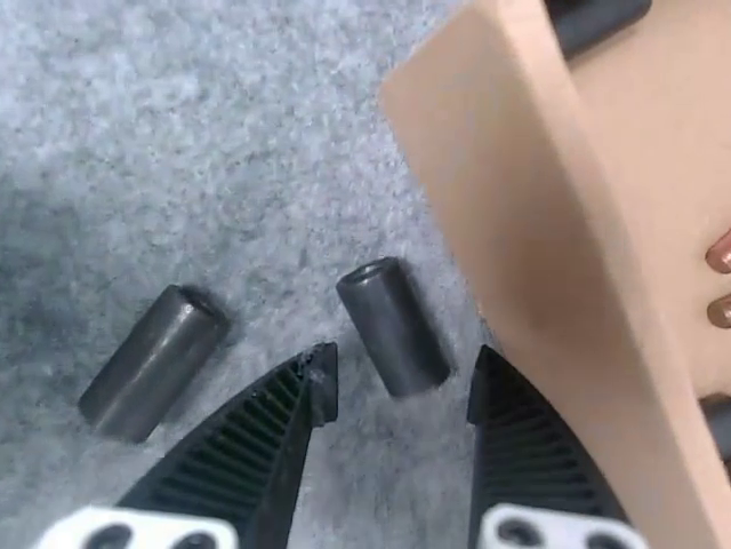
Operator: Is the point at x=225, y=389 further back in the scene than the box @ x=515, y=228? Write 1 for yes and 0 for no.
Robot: 1
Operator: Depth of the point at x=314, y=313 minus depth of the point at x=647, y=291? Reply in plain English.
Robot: Roughly 5.5 centimetres farther from the camera.
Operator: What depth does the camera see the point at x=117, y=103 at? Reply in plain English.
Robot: Approximately 12.0 centimetres.
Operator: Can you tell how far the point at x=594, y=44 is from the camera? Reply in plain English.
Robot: Roughly 13.6 centimetres from the viewpoint.
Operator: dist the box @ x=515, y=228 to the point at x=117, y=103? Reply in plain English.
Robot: Around 9.5 centimetres.
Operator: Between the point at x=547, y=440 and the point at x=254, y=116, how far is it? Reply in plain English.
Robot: The distance is about 9.9 centimetres.
